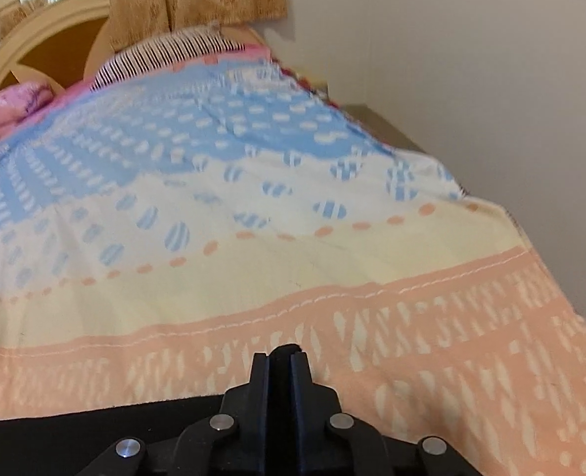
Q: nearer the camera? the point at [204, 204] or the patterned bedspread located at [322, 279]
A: The patterned bedspread located at [322, 279], I think.
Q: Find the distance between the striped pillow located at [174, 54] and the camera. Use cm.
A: 100.6 centimetres.
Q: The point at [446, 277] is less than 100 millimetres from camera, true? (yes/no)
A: No
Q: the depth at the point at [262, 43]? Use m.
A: Roughly 1.290 metres from the viewpoint.
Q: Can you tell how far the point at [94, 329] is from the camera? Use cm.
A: I'd estimate 20.1 centimetres.
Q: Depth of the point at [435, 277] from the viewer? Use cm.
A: Estimated at 19.8 centimetres.
